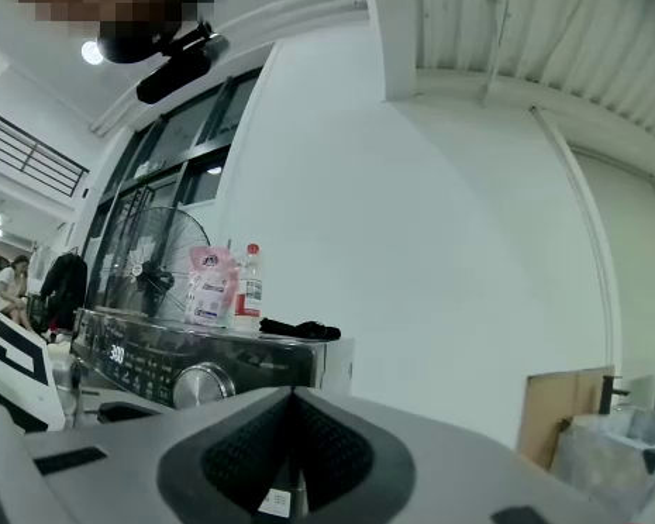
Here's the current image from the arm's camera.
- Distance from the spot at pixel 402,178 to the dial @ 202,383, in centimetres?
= 117.1
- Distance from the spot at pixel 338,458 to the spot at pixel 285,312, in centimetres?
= 93.9
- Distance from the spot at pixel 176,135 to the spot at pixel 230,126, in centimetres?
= 114.4
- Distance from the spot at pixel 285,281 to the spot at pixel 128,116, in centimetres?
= 492.5
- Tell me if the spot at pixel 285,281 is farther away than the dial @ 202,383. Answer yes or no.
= Yes.
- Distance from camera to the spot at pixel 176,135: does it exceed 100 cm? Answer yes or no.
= Yes.
